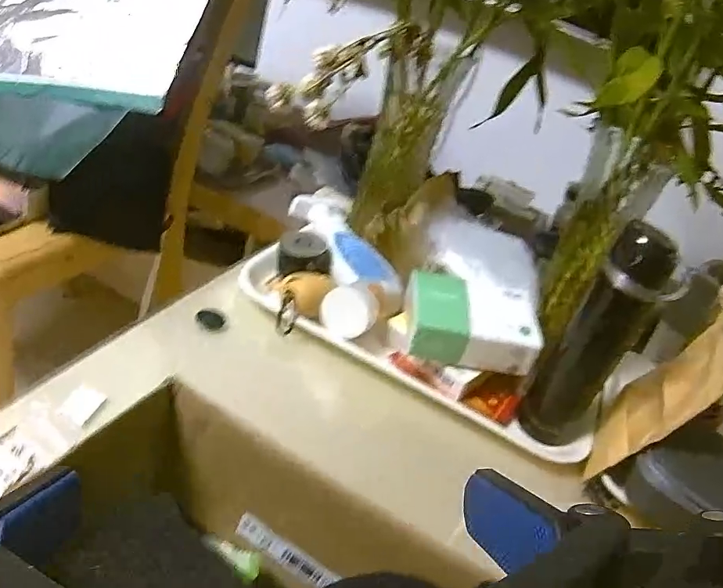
Now determine: point (541, 283) or point (50, 422), which is farther from the camera? Tell me briefly.
Of point (541, 283) and point (50, 422), the camera is farther from point (541, 283).
At what distance from the camera does point (428, 34) appear? Tell me briefly.
Along the camera's viewing axis, point (428, 34) is 61 cm out.
Give me the depth of point (444, 144). Tell me briefly.
The distance between the lens and point (444, 144) is 125 cm.
I need to know: is point (354, 36) over 300 cm from the camera?
no
